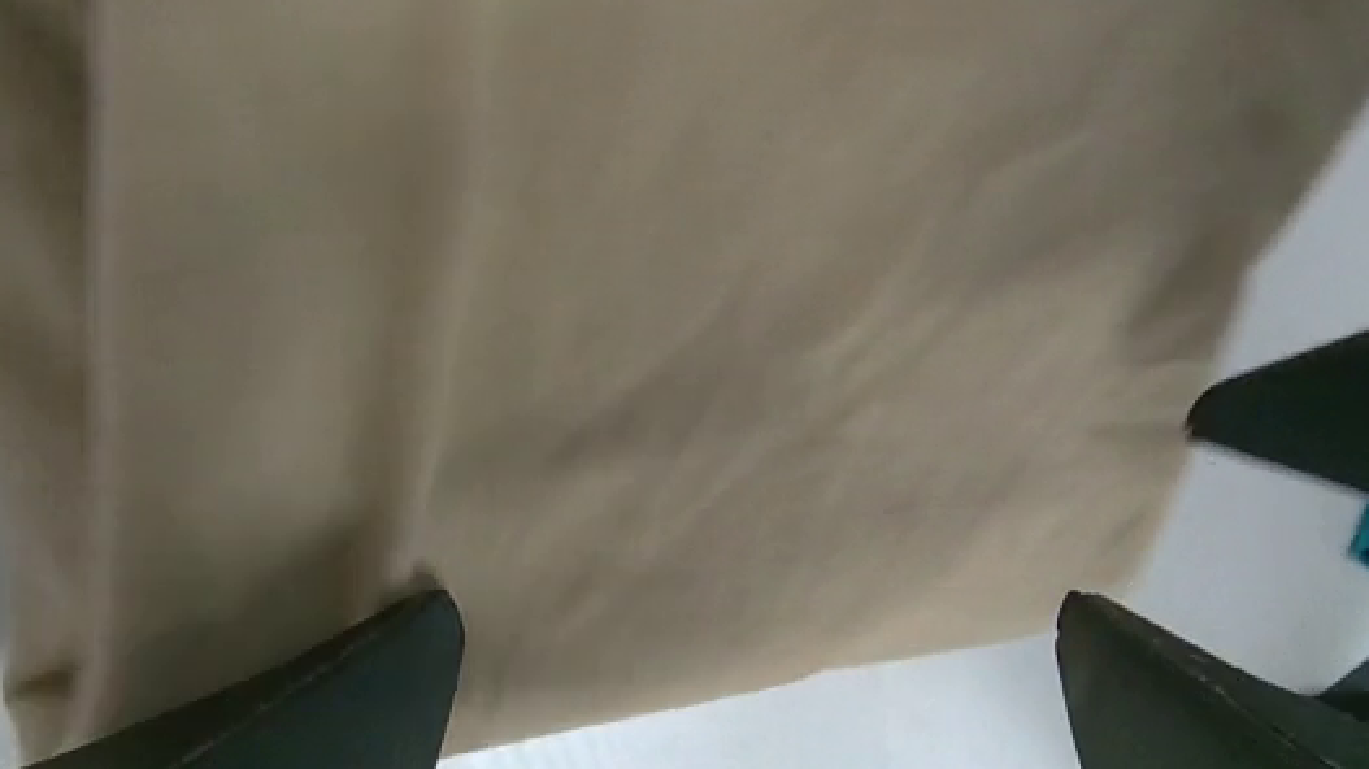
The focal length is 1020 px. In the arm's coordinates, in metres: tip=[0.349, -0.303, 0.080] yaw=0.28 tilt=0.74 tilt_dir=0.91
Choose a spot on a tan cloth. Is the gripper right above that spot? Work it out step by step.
Tan cloth: pixel (710, 261)
Spot straight below the gripper: (633, 550)
Offset right in the picture ≈ 0.018 m
Offset up in the picture ≈ 0.046 m
Picture right, in the arm's axes = (cos(yaw), sin(yaw)) = (cos(0.28), sin(0.28)) = (0.961, 0.276)
Picture up, in the arm's axes = (-sin(yaw), cos(yaw)) = (-0.276, 0.961)
Move = offset right × picture right + offset up × picture up = 0.018 × (0.961, 0.276) + 0.046 × (-0.276, 0.961) = (0.005, 0.049) m
Goal = tip + move = (0.349, -0.303) + (0.005, 0.049) = (0.354, -0.254) m
Length of the move = √(0.005² + 0.049²) = 0.049 m
Lined up (within 0.02 m)? 0.049 ≥ 0.02, so no
